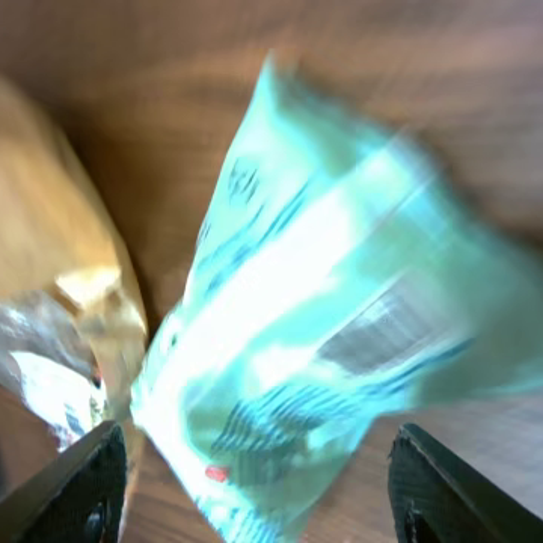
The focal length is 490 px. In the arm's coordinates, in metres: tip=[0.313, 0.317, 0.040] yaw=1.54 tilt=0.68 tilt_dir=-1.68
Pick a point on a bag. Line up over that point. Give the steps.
Bag: pixel (365, 309)
Where the gripper would land: (302, 407)
Gap right in the picture: about 0.010 m
Gap up in the picture: about 0.025 m
Picture right, in the arm's axes = (cos(yaw), sin(yaw)) = (cos(1.54), sin(1.54)) = (0.031, 1.000)
Picture up, in the arm's axes = (-sin(yaw), cos(yaw)) = (-1.000, 0.031)
Move = gap right * picture right + gap up * picture up = 0.010 * (0.031, 1.000) + 0.025 * (-1.000, 0.031) = (-0.025, 0.011) m
Target = tip + move = (0.313, 0.317) + (-0.025, 0.011) = (0.288, 0.328) m
Distance to move = sqrt((-0.025)^2 + 0.011^2) = 0.027 m
Lined up before moving (within 0.02 m)? 0.027 >= 0.02, so no
